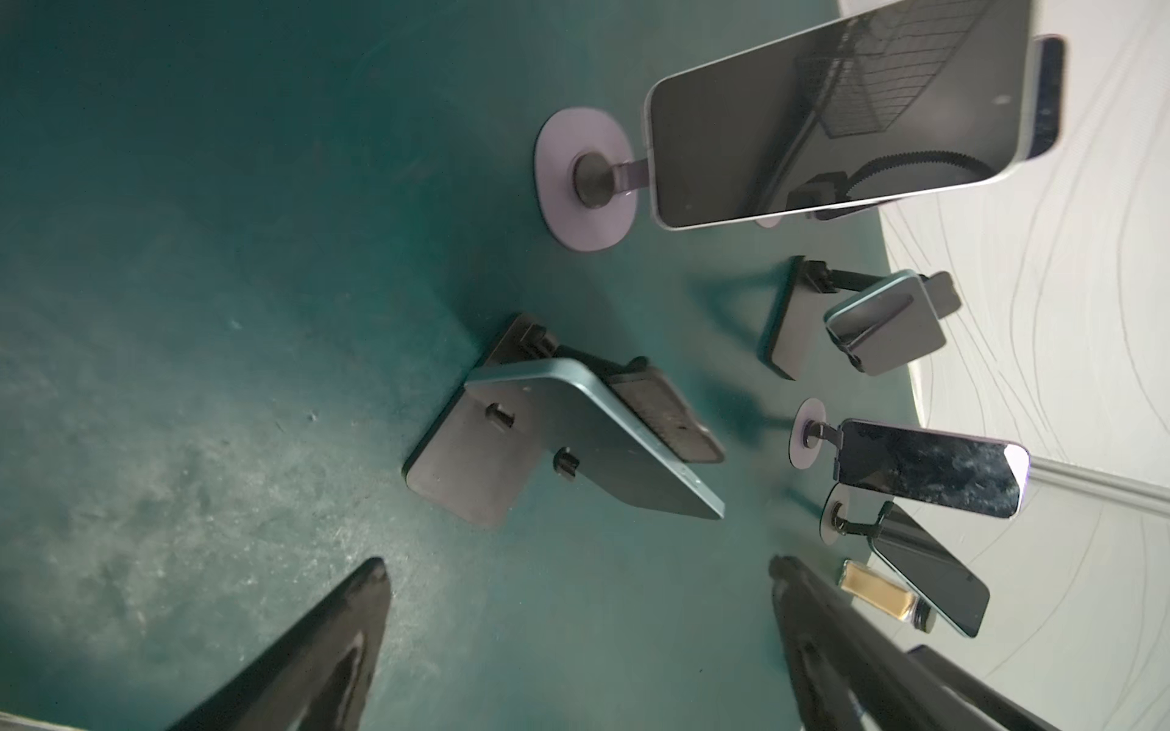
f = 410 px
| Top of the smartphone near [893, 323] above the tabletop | 11.4 cm |
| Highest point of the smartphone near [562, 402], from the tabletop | 11.2 cm |
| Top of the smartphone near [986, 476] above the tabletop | 17.3 cm |
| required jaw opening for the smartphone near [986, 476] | 6.7 cm |
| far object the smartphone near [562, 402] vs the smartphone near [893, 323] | the smartphone near [893, 323] |
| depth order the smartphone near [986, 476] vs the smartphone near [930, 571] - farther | the smartphone near [930, 571] |
